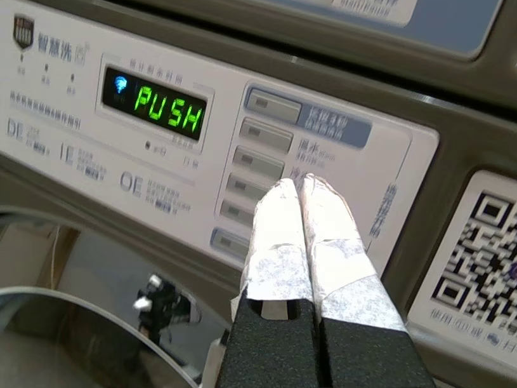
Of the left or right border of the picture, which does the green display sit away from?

Right.

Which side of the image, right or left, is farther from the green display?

Right.

